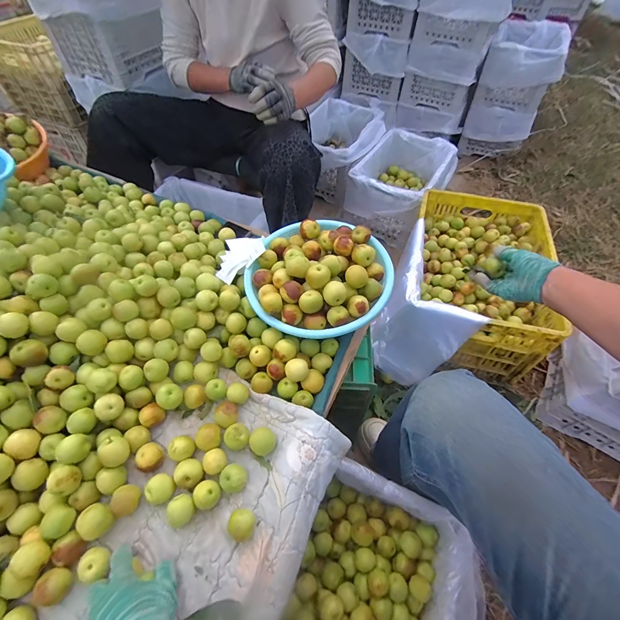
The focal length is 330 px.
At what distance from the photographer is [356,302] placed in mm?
529

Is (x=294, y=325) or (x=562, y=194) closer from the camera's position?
(x=294, y=325)

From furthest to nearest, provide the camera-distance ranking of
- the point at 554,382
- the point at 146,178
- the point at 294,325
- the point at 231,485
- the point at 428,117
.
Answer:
the point at 428,117 > the point at 146,178 > the point at 554,382 > the point at 294,325 > the point at 231,485

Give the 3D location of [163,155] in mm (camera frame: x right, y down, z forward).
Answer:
(-482, -508, 1068)

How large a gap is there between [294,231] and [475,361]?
1.983ft

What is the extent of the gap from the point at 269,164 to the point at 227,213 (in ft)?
1.08

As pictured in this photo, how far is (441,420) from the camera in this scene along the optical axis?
408mm

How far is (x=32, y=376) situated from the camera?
475 mm

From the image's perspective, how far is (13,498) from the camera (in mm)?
413

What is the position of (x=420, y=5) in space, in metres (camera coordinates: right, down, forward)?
(0.419, -1.149, 1.228)

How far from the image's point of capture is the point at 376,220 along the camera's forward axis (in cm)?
122.3

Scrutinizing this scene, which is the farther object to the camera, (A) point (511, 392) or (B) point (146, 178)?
(B) point (146, 178)

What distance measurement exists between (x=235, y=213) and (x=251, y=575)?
968 mm

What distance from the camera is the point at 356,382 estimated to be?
1.992 ft

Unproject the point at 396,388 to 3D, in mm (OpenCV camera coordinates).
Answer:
(246, 223, 929)

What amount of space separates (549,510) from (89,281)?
69.6 cm

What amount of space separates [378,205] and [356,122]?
565 millimetres

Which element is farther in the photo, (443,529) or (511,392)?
(511,392)

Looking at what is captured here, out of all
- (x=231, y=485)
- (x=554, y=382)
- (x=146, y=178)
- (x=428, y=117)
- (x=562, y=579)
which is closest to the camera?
(x=562, y=579)

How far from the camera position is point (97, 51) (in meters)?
0.97

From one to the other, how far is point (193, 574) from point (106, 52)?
131.4cm

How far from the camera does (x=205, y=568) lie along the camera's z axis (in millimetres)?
404

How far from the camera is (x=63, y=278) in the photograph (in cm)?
52.6
